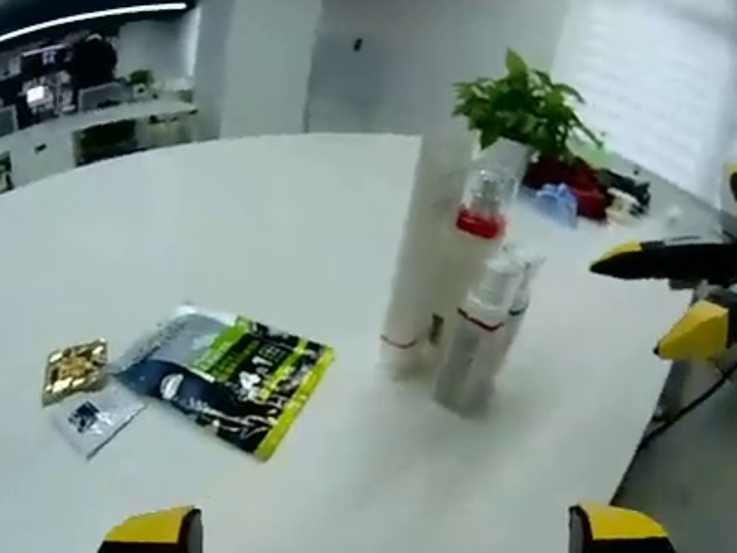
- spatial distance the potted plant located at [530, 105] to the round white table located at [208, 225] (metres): 0.87
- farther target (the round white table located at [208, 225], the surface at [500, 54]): surface at [500, 54]
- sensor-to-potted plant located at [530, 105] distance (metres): 0.93
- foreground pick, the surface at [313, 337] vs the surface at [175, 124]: surface at [313, 337]
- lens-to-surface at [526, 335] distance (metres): 0.38
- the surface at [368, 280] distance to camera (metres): 0.43
